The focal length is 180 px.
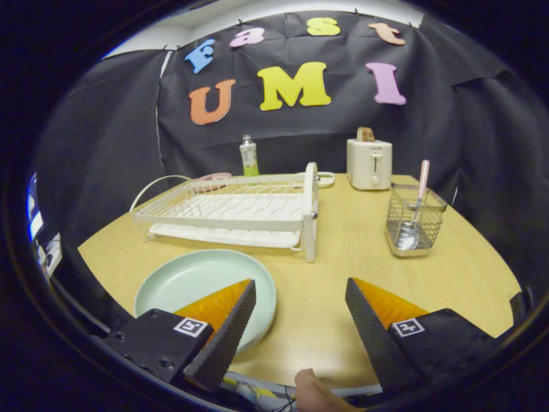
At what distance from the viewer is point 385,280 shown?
187 millimetres

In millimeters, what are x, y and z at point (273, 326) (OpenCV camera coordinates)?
(-7, 144, 153)

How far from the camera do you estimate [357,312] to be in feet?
0.331

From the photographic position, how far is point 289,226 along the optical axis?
0.784 ft

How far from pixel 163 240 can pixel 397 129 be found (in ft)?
3.222

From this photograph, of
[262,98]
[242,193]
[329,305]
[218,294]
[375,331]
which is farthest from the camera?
[262,98]

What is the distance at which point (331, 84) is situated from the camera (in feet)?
2.076

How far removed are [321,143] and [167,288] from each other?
2.664 feet

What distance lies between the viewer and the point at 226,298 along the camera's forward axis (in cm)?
11.1

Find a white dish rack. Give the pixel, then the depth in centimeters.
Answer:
(230, 209), 47.1 centimeters

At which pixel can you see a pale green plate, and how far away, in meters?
(195, 277), 0.241 meters

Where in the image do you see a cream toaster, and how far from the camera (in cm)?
(369,163), 46.7 cm

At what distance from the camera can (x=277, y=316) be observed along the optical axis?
0.547ft

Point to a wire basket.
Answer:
[414,221]

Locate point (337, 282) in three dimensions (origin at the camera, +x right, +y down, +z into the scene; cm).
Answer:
(7.7, 11.3, 20.6)

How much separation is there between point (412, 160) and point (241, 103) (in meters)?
0.901

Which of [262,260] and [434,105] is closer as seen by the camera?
[262,260]

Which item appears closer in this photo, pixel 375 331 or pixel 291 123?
pixel 375 331

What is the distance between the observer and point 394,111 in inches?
23.28

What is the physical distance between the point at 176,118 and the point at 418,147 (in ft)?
4.489

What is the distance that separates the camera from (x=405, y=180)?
1.916 ft
